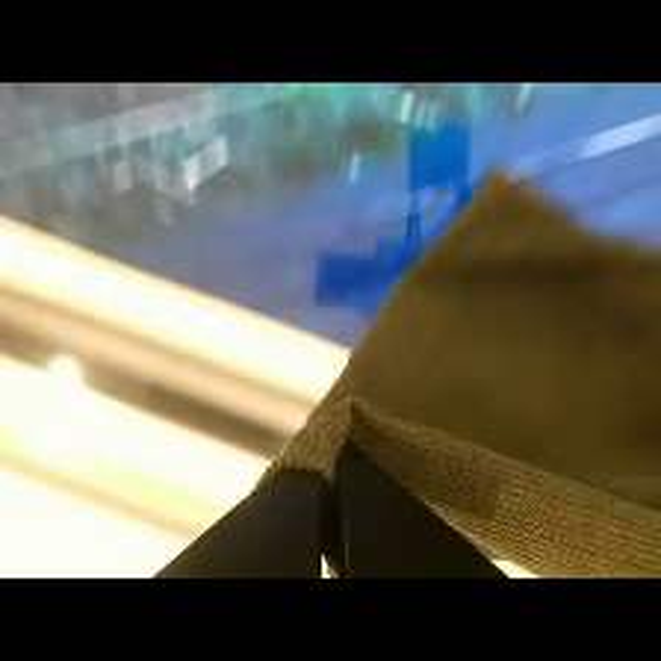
Which one is farther, camera-wise: the spot at (36, 452) or the spot at (246, 299)? Answer in a sentence. Answer: The spot at (36, 452), it's more distant.
Between the spot at (48, 458) and the spot at (323, 216), what's the distance in centimeters? Tell me briefly. Answer: Just about 17.9 centimeters.
How much distance separates the camera from the spot at (48, 458) in centimeters? Answer in a sentence. Answer: The depth is 34.1 centimeters.
